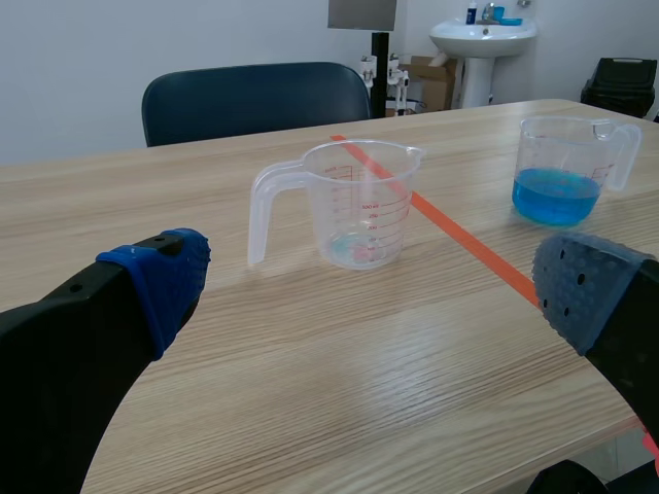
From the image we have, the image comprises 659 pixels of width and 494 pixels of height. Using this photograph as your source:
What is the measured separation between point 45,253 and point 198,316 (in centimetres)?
19.0

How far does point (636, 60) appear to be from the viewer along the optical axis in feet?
7.084

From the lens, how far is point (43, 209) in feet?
1.476

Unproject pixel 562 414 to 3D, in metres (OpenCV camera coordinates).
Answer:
(0.129, 0.090, 0.225)

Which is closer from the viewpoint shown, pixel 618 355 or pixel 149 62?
pixel 618 355

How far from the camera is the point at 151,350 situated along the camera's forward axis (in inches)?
3.67

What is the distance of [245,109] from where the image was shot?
0.784 metres

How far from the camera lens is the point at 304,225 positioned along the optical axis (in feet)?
1.343

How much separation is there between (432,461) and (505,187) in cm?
36.7

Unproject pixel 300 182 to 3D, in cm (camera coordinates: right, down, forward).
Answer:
(-2.5, -5.4, 30.4)

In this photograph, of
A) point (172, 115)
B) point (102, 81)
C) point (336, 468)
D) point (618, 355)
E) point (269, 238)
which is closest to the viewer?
point (618, 355)

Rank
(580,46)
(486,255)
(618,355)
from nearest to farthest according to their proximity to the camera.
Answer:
(618,355)
(486,255)
(580,46)

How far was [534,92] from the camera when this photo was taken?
2.147m

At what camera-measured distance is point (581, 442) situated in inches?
8.36

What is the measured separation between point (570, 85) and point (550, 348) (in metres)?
2.448

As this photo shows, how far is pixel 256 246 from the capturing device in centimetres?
33.2

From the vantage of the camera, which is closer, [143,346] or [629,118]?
[143,346]

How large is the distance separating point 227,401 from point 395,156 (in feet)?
0.748

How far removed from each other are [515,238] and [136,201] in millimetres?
411

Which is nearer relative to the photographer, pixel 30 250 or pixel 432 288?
pixel 432 288

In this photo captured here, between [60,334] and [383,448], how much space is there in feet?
0.602

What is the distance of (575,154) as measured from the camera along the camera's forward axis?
35.7 cm

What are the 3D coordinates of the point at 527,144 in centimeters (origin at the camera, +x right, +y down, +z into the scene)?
(18.3, -10.3, 37.9)
